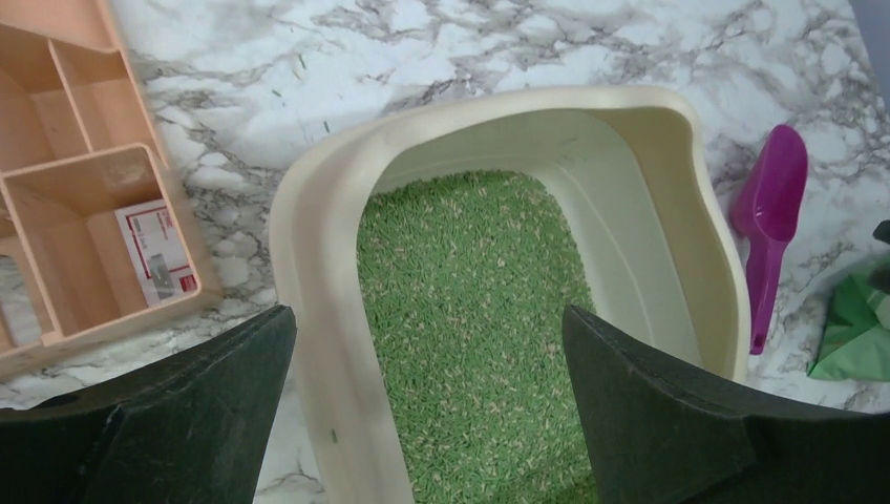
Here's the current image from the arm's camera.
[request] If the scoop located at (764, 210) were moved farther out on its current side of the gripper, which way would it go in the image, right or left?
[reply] right
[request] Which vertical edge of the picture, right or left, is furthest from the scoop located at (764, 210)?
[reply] left
